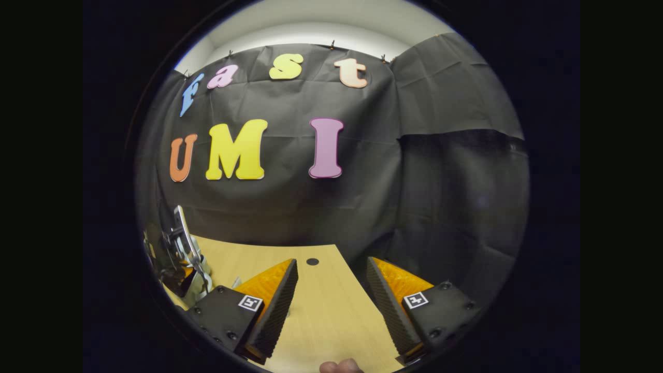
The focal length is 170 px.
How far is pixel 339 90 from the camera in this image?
2.361ft

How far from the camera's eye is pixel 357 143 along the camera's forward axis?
0.81 meters

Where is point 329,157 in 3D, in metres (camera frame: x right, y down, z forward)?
(0.003, -0.243, 0.783)

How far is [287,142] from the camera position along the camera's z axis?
0.73 meters

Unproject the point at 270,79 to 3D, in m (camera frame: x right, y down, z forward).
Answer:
(-0.311, -0.733, 0.630)

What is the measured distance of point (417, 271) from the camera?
0.77 m

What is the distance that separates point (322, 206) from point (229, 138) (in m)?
0.61

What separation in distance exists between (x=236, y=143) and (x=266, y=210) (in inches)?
15.70

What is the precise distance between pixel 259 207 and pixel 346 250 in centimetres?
53.6

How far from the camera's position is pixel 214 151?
0.66 metres

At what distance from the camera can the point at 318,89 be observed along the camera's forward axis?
69.8 cm

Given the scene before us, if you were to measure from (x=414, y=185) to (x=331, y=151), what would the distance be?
47.0cm

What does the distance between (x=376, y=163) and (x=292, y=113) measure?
520mm

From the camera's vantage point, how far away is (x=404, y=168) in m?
0.86

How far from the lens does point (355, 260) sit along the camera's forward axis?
37.51 inches

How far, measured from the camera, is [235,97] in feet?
2.03

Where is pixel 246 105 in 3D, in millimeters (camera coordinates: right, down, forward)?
(-410, -547, 644)

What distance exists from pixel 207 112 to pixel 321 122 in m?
0.63
